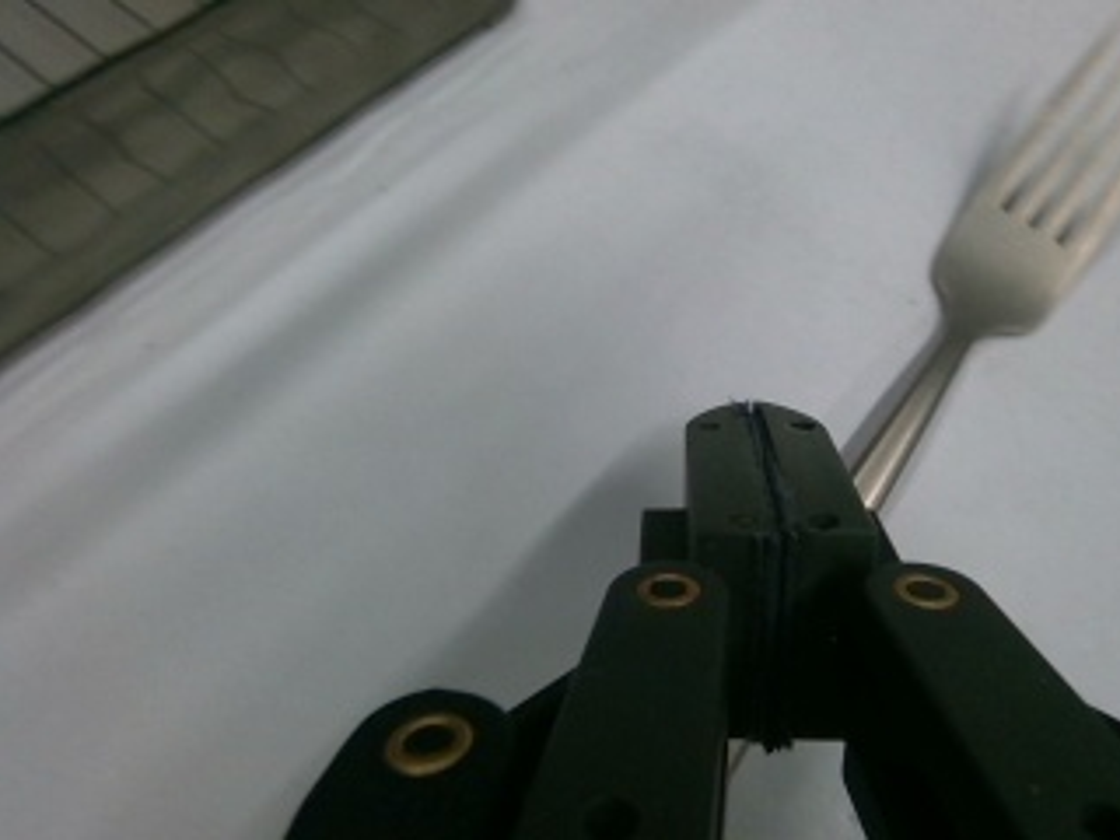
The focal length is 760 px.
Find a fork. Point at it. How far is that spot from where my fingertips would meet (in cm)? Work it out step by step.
Where the fingertips would meet: pixel (751, 462), depth ≈ 11.2 cm
Fork: pixel (1030, 229), depth ≈ 14.4 cm
Ahead = object depth - fingertip depth = 14.4 - 11.2 = 3.2 cm
Right of the fingertips ≈ 5.7 cm
Down from the fingertips ≈ -4.3 cm
Straight-line distance = sqrt(ahead^2 + right^2 + down^2) = sqrt(3.2^2 + 5.7^2 + (-4.3)^2) = 7.8 cm
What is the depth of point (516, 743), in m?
0.055
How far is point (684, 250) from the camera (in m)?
0.135
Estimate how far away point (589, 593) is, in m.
0.109
